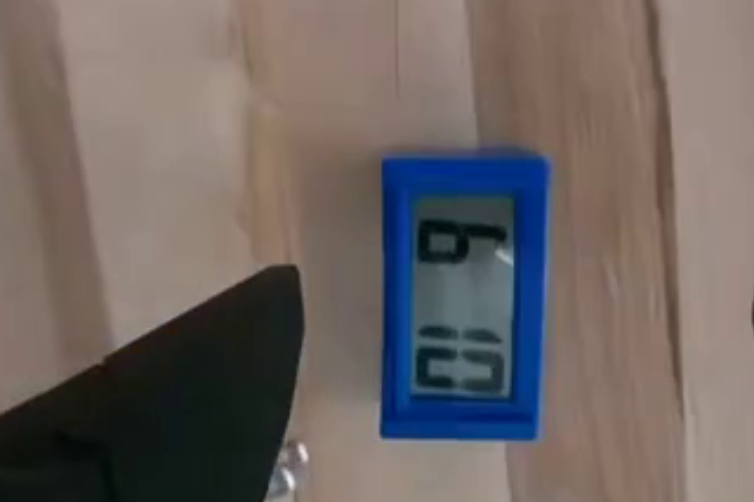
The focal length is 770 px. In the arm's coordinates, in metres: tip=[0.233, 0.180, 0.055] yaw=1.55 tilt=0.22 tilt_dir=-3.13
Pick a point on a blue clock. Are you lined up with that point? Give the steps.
Blue clock: at (463, 298)
Spot straight below the gripper: (524, 208)
Offset right in the picture ≈ -0.014 m
Offset up in the picture ≈ -0.020 m
Picture right, in the arm's axes = (cos(yaw), sin(yaw)) = (cos(1.55), sin(1.55)) = (0.021, 1.000)
Picture up, in the arm's axes = (-sin(yaw), cos(yaw)) = (-1.000, 0.021)
Move = offset right × picture right + offset up × picture up = -0.014 × (0.021, 1.000) + (-0.020) × (-1.000, 0.021) = (0.020, -0.014) m
New position = tip + move = (0.233, 0.180) + (0.020, -0.014) = (0.253, 0.166) m
Length of the move = √(0.020² + (-0.014)²) = 0.024 m
Lined up (within 0.02 m)? 0.024 ≥ 0.02, so no
